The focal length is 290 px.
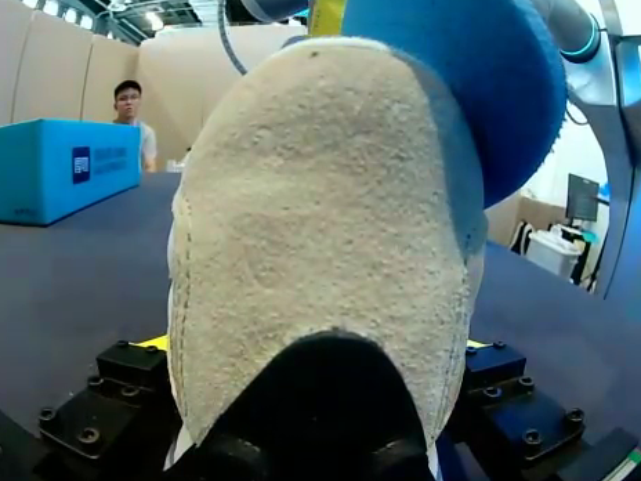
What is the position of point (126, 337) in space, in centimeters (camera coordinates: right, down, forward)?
(-10.8, 5.7, 13.2)

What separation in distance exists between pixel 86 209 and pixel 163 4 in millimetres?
5927

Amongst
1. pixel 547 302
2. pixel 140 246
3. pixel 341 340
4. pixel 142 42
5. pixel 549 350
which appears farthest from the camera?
pixel 142 42

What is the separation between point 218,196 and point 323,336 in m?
0.03

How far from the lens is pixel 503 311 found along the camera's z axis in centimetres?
19.9

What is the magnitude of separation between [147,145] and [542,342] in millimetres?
2193

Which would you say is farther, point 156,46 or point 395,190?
point 156,46

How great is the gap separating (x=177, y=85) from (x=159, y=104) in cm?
23.7

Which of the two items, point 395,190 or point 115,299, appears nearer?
point 395,190

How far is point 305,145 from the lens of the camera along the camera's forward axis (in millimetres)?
50

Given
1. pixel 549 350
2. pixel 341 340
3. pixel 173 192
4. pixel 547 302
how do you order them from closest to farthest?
1. pixel 341 340
2. pixel 549 350
3. pixel 547 302
4. pixel 173 192

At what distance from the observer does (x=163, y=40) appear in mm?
1914

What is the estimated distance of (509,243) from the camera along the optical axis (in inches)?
102.46

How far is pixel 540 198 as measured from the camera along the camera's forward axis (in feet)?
7.84

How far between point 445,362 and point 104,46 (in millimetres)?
2999

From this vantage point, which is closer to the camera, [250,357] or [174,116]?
[250,357]

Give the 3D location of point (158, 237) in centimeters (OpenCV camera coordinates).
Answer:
(-18.0, -0.1, 29.0)

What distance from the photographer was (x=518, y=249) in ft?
7.65

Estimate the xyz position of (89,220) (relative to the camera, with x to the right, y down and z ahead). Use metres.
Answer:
(-0.315, -0.021, 0.307)

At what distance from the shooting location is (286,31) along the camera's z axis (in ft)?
6.16

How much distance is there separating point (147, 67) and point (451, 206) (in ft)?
9.72

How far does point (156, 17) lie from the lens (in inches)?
150.01

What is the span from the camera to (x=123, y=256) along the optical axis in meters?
0.23
